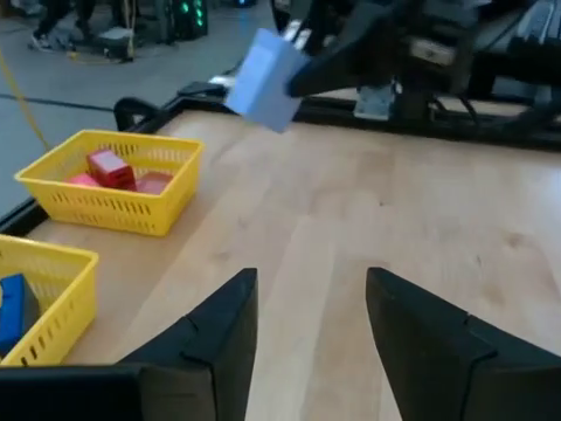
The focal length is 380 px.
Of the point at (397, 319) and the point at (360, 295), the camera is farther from the point at (360, 295).
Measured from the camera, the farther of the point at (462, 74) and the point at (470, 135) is the point at (470, 135).
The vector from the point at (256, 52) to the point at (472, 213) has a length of 0.287 m.
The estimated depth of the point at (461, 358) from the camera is 0.060 m.
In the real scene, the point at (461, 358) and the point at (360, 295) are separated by 0.254 m, point to point.
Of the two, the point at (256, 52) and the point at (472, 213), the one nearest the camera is the point at (256, 52).
